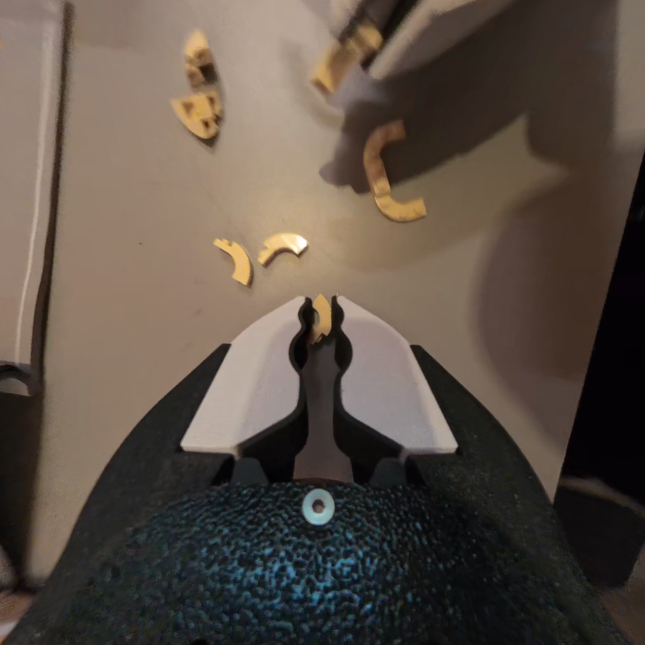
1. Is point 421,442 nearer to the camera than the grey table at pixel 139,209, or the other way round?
It looks like point 421,442 is nearer.
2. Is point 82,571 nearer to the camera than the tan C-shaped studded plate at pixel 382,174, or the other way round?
It looks like point 82,571 is nearer.
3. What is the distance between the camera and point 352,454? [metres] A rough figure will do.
0.07 m, roughly.
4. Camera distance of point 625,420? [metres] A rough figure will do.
Around 0.16 m.
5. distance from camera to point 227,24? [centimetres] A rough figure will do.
13 cm, roughly.
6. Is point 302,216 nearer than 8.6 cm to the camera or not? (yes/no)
No.
